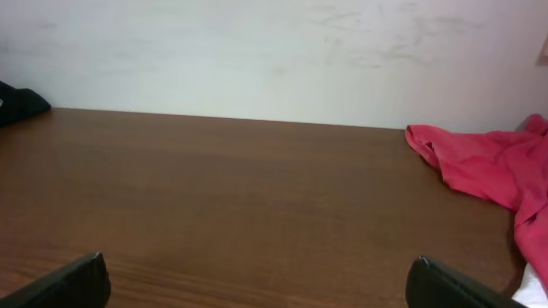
The white cloth at column 530, row 296 is positioned to the gripper's right.
Projected onto the approach axis, the distance from the fingertips to the white cloth at column 530, row 296 comes to 13.3cm.
In the camera picture, the vertical way to aim at the white cloth at column 530, row 296 is down.
